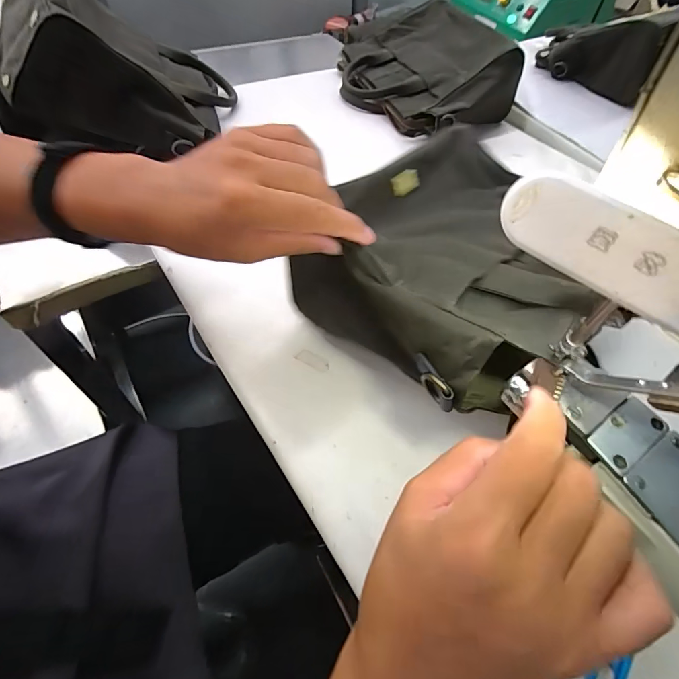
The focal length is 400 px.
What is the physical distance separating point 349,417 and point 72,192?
0.829ft

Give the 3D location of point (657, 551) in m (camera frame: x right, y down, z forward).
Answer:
(0.143, 0.094, 0.182)

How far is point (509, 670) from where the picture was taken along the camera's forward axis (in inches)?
6.29

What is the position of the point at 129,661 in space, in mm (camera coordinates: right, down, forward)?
(-174, 267, 372)

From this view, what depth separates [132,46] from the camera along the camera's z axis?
0.51 metres

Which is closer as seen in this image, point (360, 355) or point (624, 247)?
point (624, 247)

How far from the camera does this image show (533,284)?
25.0cm

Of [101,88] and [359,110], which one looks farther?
[359,110]

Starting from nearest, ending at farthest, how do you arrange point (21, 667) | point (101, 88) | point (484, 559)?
point (484, 559)
point (21, 667)
point (101, 88)

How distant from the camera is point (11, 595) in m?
0.34

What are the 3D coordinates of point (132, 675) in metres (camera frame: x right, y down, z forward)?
(-0.170, 0.277, 0.369)

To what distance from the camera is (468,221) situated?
1.084 ft

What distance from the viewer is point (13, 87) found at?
15.88 inches

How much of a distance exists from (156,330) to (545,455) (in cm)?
127.0

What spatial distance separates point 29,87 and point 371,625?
543mm

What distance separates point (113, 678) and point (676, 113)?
502mm

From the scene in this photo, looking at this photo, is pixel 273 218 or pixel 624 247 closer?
pixel 624 247

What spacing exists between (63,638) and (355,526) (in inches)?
9.93

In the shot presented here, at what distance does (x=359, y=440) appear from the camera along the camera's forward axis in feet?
1.09

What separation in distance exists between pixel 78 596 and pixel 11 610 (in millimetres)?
42

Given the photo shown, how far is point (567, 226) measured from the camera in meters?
0.11

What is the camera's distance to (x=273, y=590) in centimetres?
91.0

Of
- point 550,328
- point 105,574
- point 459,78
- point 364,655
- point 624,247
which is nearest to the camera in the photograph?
point 624,247
